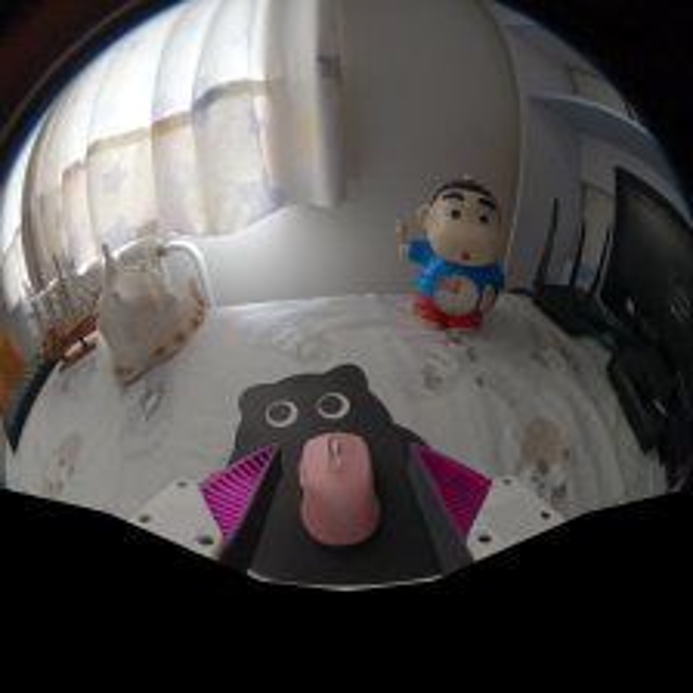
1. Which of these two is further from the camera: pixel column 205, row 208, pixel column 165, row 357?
pixel column 205, row 208
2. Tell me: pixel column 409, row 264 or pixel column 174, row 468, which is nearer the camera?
pixel column 174, row 468
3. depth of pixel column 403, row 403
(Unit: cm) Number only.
29.9
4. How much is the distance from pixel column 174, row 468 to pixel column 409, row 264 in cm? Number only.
66.5
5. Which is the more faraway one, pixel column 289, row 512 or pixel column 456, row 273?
pixel column 456, row 273
